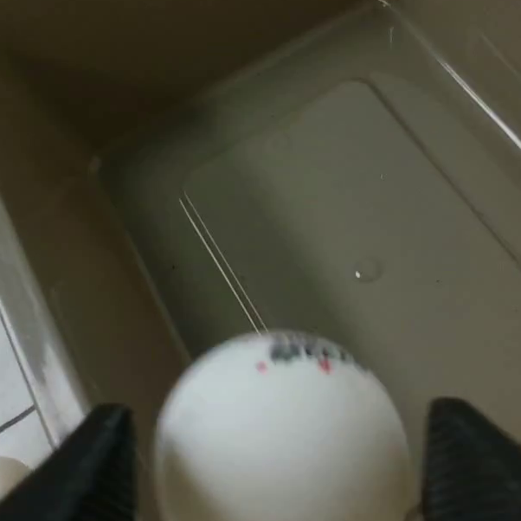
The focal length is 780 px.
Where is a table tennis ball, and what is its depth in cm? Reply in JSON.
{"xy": [282, 465], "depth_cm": 10.5}
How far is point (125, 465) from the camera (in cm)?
11.0
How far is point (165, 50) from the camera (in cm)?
34.1
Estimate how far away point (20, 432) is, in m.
0.32
